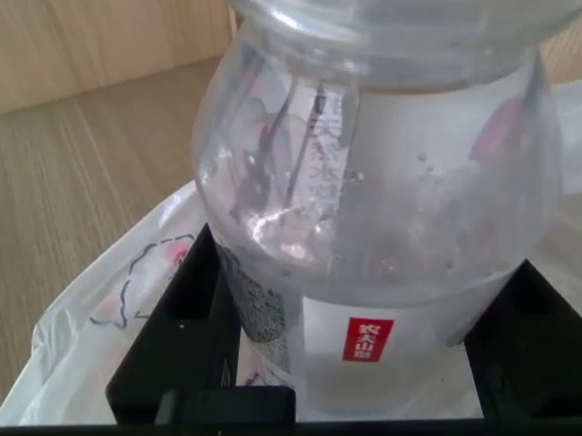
**Question:** Camera-to-point (56, 217) range, in m? Format: JSON
**Answer:** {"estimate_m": 0.327}

**Question:** How far away from the viewer does point (52, 394) sit, in m? Format: JSON
**Answer:** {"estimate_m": 0.145}

**Question:** How far into the scene is point (72, 323), counting from the camera, in m? Format: JSON
**Answer:** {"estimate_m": 0.172}

**Question:** What's the depth of point (178, 30) in this frame, in m? Format: JSON
**Answer:** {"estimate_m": 0.459}

**Question:** ok so point (95, 80) and point (36, 188), which one is further away from the camera in this shot
Format: JSON
**Answer:** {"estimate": "point (95, 80)"}

**Question:** For the log: distance between point (52, 394) and point (56, 217), in m? Format: JSON
**Answer:** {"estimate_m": 0.219}

**Question:** What distance is point (22, 138) from the camera at, in m? Format: JSON
**Answer:** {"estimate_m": 0.402}

